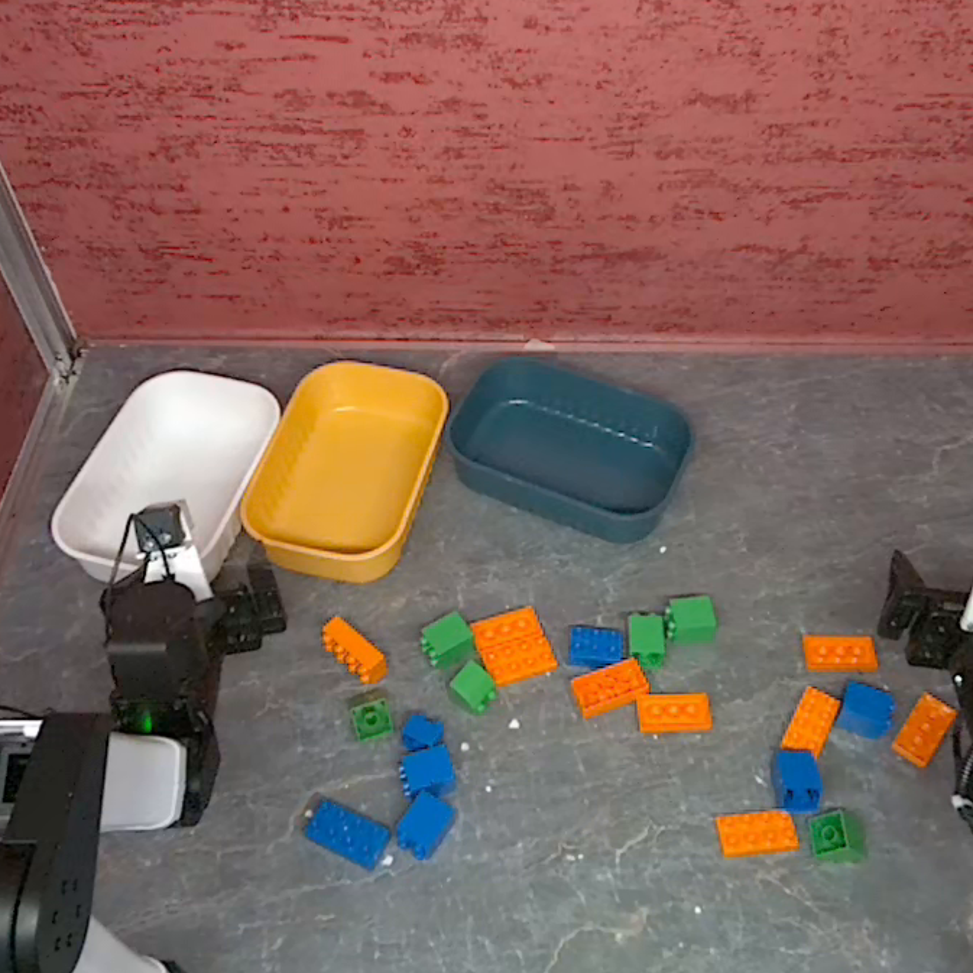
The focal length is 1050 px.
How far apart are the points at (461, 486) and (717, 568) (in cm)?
27.7
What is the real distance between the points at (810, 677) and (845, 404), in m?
0.37
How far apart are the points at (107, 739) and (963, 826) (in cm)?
70.9
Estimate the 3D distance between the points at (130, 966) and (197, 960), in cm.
21.3
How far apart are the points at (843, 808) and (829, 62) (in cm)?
67.3
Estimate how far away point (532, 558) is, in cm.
106.1
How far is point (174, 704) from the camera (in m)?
0.74
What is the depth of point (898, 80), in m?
0.99
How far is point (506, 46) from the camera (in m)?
0.96
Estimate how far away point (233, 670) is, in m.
0.98
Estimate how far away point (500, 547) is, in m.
1.07
